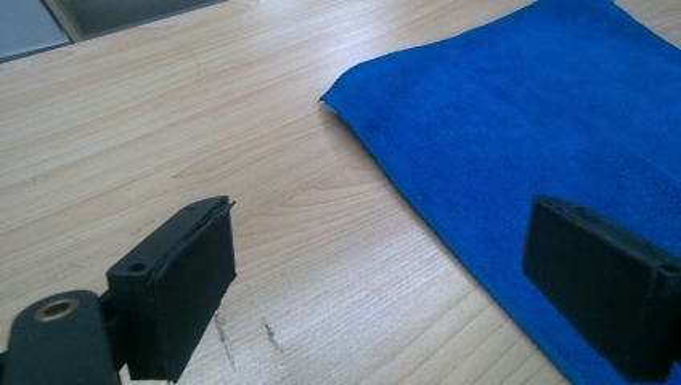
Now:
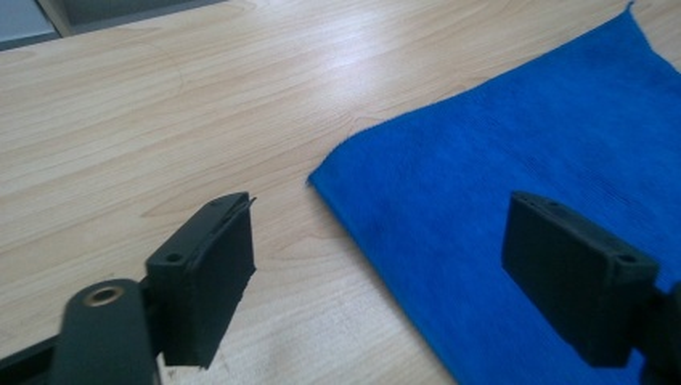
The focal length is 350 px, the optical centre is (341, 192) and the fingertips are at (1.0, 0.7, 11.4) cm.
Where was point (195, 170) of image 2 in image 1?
[215, 140]
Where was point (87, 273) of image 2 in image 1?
[135, 220]
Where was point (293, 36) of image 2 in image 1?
[293, 26]
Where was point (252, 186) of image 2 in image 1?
[263, 151]
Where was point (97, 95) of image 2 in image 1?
[128, 84]
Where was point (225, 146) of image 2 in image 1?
[239, 120]
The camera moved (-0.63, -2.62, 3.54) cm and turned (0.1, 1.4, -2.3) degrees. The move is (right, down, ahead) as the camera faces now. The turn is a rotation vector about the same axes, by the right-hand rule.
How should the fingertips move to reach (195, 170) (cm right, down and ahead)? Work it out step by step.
In image 1: (215, 140)
Lens distortion: small
Without the rotation = (215, 140) rotated by (-0.1, -1.4, 2.3) degrees = (207, 135)
Parallax in y = 135 - 170 = -35 px
Pixels from centre = 135 - 192 = -57 px
Depth = (focal length * move down - pixels from centre * move ahead) / parallax = (350 * (-2.62) - (-57) * 3.54) / (-35) = (-917 - (-201.78)) / (-35) = -715.22 / (-35) = 20.4 cm
Right of the camera = (x - centre x) * depth / focal length = (195 - 341) * 20.4 / 350 = -8.5 cm
Down from the camera = (y - centre y) * depth / focal length = (170 - 192) * 20.4 / 350 = -1.3 cm
Offset = (right, down, depth) - fingertips = (-8.5, -1.3, 20.4) - (1.0, 0.7, 11.4) = (-9.5, -2.0, 9.0) cm
Would the fingertips close on that exact spot? no
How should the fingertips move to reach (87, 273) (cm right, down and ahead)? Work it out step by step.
In image 1: (135, 220)
Lens distortion: small
Without the rotation = (135, 220) rotated by (-0.1, -1.4, 2.3) degrees = (122, 212)
Parallax in y = 212 - 273 = -61 px
Pixels from centre = 212 - 192 = 20 px
Depth = (focal length * move down - pixels from centre * move ahead) / parallax = (350 * (-2.62) - 20 * 3.54) / (-61) = (-917 - 70.8) / (-61) = -987.8 / (-61) = 16.2 cm
Right of the camera ~ -11.9 cm
Down from the camera ~ 3.8 cm
Offset = (right, down, depth) - fingertips = (-11.9, 3.8, 16.2) - (1.0, 0.7, 11.4) = (-12.9, 3.1, 4.8) cm
Would the fingertips close on that exact spot? no
